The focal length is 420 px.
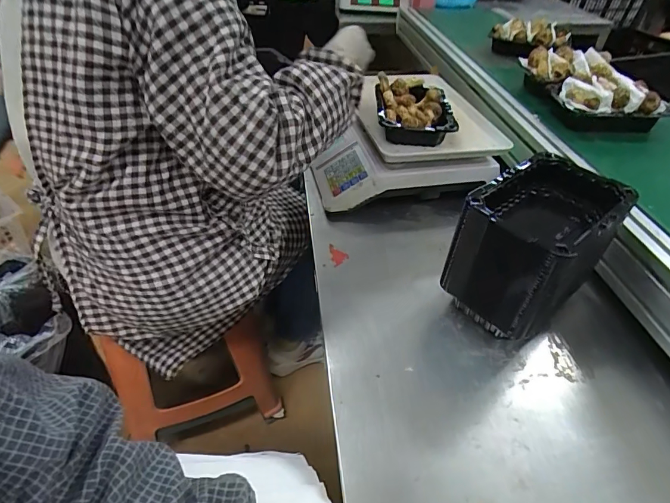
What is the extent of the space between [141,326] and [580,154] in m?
0.823

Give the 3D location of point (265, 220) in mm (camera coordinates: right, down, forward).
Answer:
(-115, -51, 693)

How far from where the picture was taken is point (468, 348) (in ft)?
1.728

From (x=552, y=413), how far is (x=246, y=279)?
0.443 metres

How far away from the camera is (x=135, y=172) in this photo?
505 millimetres

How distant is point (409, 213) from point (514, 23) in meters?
0.728

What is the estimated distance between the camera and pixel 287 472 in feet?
1.483

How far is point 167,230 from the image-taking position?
560mm

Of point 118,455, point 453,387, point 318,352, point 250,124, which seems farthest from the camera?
point 318,352

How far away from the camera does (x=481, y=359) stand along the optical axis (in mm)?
517

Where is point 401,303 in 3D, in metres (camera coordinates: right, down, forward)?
(0.091, 0.072, 0.576)

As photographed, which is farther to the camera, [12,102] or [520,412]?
[12,102]

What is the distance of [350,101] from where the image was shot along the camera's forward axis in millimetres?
554

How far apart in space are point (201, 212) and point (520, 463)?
1.580ft

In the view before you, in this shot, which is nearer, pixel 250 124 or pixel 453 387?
pixel 250 124

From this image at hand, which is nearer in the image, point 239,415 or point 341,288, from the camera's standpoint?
point 341,288

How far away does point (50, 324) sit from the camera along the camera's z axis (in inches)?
25.29

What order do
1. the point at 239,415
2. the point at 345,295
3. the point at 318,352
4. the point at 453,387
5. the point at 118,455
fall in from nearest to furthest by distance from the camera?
the point at 118,455 < the point at 453,387 < the point at 345,295 < the point at 239,415 < the point at 318,352

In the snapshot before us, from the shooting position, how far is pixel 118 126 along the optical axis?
465 mm

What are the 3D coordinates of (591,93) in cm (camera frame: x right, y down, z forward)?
(45.2, -27.8, 74.0)

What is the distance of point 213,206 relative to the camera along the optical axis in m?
0.602

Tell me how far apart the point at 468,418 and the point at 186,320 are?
0.417 meters

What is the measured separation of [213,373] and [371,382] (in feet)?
2.240
